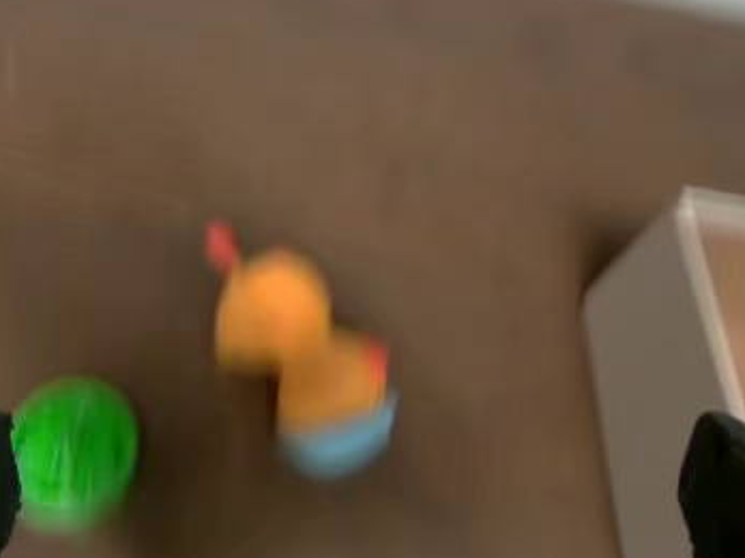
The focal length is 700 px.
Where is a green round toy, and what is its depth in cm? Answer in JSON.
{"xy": [74, 434], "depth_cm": 27.9}
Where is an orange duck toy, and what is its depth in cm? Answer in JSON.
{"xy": [280, 338], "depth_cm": 30.6}
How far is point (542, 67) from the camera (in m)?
0.524
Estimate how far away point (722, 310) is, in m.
0.391
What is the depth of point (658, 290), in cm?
32.2
